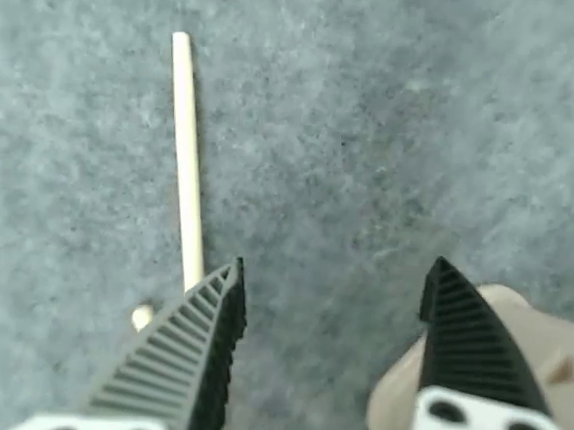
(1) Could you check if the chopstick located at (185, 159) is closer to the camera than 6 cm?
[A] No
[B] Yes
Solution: A
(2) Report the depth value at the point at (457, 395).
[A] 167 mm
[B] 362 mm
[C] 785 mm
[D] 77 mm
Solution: D
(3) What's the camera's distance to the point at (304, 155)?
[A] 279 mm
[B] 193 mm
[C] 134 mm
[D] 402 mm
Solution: C
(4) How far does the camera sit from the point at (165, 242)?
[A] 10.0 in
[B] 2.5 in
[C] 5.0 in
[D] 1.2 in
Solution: C
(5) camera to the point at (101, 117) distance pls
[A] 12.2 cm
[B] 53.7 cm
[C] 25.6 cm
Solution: A
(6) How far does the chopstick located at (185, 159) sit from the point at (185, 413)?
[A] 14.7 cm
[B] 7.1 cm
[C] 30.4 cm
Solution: B
